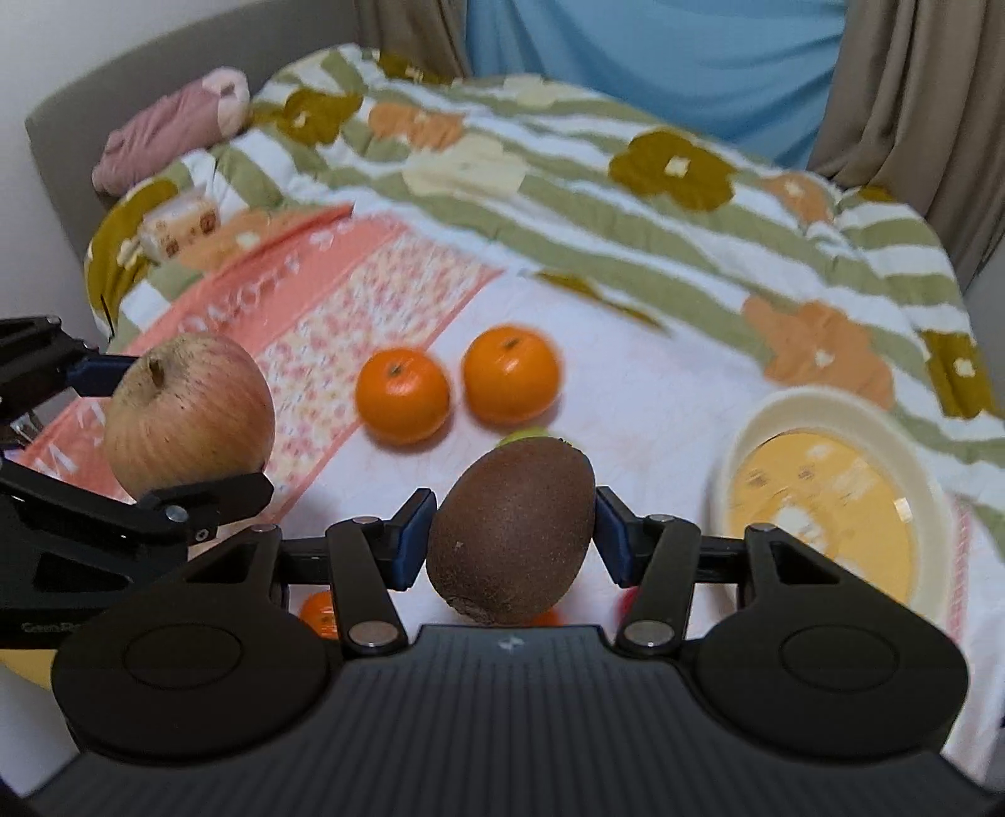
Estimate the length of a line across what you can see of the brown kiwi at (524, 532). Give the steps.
Actual size: about 4.2 cm
Opposite edges: (443, 500), (584, 557)
Apparent size = sqrt((584 - 443)^2 + (557 - 500)^2) = 152 px
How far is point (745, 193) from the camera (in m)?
0.719
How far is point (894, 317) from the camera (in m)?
0.581
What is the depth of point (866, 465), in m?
0.260
